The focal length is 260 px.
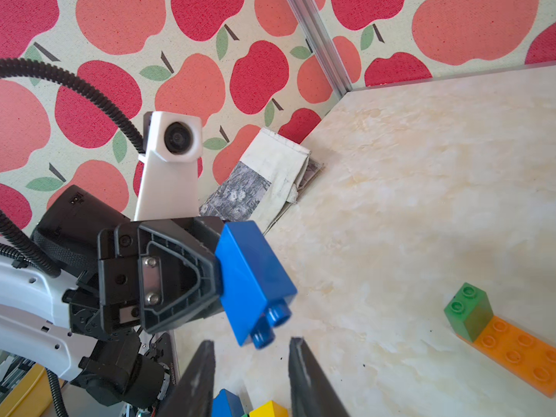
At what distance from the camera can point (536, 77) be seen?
0.417 meters

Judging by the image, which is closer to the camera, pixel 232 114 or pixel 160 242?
pixel 160 242

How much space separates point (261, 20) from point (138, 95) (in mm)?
355

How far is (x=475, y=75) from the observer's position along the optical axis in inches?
19.32

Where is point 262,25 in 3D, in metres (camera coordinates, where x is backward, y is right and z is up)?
(-0.656, -0.042, 0.434)

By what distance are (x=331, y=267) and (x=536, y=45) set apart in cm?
44.5

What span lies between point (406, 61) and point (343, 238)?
17.23 inches

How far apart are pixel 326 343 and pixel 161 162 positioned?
28.2cm

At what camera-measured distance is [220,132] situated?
0.673 meters

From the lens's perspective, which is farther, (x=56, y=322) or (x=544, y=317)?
(x=544, y=317)

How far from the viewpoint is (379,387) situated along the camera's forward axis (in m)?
0.271

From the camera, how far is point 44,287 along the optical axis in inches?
8.20

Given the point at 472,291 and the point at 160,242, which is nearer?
the point at 160,242

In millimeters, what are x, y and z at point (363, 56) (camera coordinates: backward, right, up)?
(-684, 211, 359)

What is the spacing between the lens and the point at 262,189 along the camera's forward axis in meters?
0.571

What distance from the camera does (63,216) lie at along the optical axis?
17.0 centimetres

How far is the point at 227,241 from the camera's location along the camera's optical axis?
10.7 centimetres

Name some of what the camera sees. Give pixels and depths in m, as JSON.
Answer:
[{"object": "flat orange brick", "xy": [520, 353], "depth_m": 0.230}, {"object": "green brick", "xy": [469, 310], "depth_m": 0.231}]
